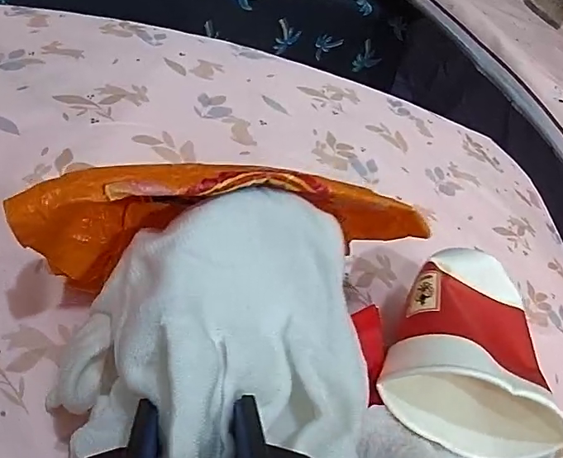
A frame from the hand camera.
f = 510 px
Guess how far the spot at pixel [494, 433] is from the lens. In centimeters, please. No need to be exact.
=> Roughly 18 centimeters from the viewpoint.
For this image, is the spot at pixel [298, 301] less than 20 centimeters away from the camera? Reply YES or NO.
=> YES
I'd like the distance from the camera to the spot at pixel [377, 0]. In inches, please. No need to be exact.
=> 26 inches, roughly.
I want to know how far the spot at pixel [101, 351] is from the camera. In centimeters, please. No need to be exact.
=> Somewhere near 13 centimeters.
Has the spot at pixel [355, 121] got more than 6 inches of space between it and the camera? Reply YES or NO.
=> YES
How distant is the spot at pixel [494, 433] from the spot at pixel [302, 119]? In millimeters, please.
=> Close to 215 millimeters.
